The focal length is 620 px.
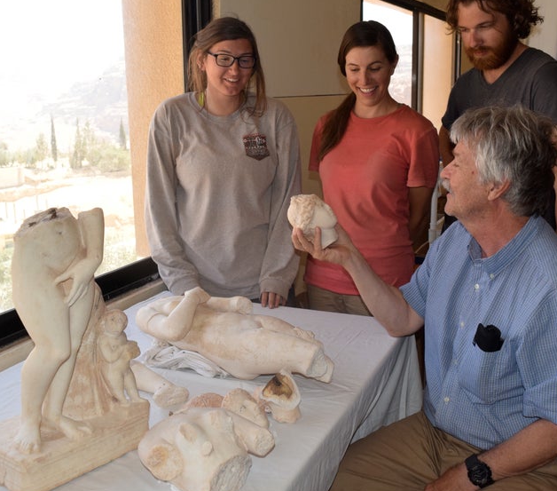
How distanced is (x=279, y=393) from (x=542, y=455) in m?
0.67

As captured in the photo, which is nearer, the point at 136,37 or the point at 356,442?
the point at 356,442

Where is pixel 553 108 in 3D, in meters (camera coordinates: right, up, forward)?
(0.93, 0.46, 2.07)

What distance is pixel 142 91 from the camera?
306 cm

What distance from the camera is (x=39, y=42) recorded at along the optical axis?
2403mm

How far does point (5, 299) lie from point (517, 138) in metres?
1.80

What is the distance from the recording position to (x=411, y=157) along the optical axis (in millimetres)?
2450

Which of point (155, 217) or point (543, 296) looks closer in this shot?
point (543, 296)

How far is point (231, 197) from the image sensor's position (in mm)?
2256

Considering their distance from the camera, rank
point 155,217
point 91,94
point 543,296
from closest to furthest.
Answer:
point 543,296, point 155,217, point 91,94

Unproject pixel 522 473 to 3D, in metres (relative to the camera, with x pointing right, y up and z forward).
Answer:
(0.62, -0.58, 1.55)

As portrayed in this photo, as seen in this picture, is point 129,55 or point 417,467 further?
point 129,55

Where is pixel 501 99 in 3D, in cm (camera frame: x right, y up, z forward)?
(76, 49, 207)

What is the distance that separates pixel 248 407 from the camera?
136 cm

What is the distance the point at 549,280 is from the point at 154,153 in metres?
1.40

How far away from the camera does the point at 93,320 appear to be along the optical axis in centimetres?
134

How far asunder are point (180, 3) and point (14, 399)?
2104mm

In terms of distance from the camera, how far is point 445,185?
170 centimetres

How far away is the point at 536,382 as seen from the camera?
4.92ft

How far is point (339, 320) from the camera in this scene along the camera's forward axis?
2059mm

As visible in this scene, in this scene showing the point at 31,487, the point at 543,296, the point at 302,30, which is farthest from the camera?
the point at 302,30

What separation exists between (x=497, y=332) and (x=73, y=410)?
3.33 ft

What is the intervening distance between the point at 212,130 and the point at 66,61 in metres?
0.77
